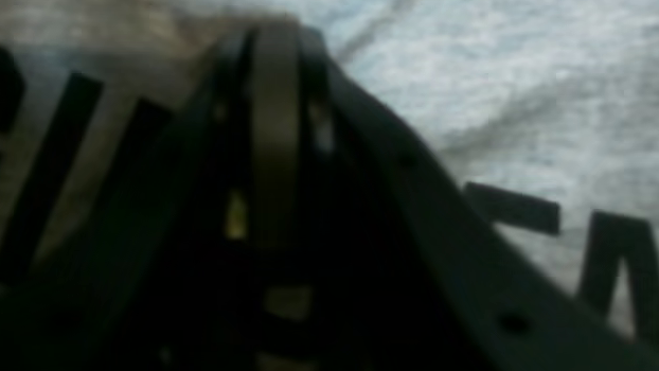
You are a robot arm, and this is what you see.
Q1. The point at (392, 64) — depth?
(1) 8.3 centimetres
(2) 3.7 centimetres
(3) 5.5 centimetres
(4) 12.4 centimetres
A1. (4)

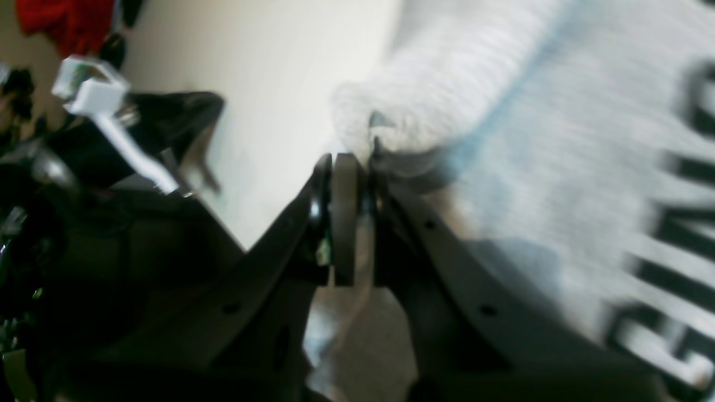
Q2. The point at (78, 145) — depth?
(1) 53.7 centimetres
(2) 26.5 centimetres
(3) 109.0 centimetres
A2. (2)

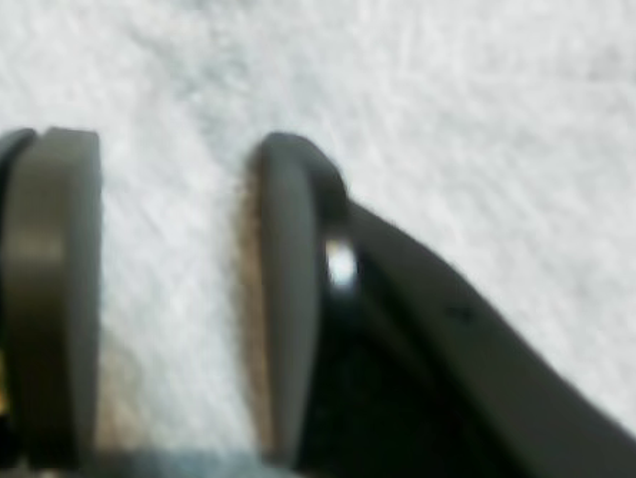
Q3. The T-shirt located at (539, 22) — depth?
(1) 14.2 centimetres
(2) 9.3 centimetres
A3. (1)

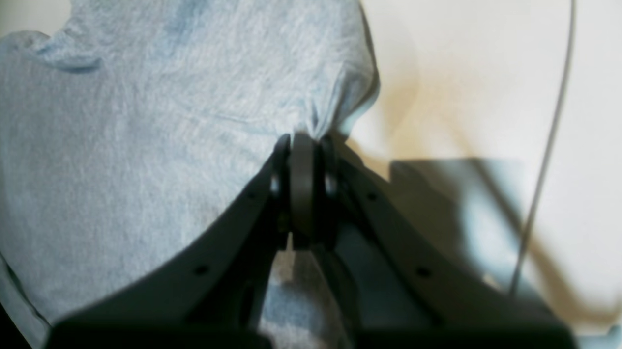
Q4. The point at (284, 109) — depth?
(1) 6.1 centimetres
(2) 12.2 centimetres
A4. (2)

